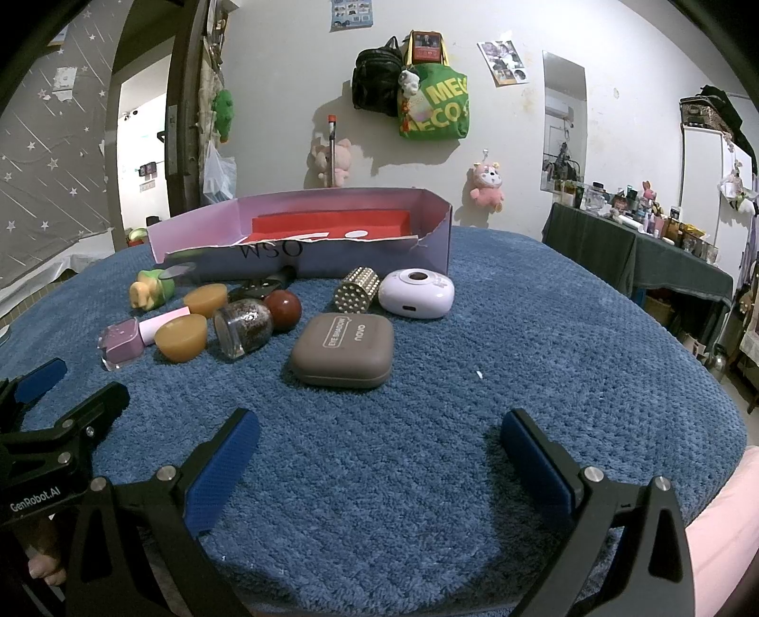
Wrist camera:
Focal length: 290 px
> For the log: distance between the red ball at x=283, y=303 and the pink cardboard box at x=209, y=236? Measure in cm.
29.4 cm
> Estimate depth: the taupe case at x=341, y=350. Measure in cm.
13.1 cm
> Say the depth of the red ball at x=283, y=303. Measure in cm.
16.8 cm
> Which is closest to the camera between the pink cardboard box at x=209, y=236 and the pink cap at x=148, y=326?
the pink cap
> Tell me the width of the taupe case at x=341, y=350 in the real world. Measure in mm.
47 mm
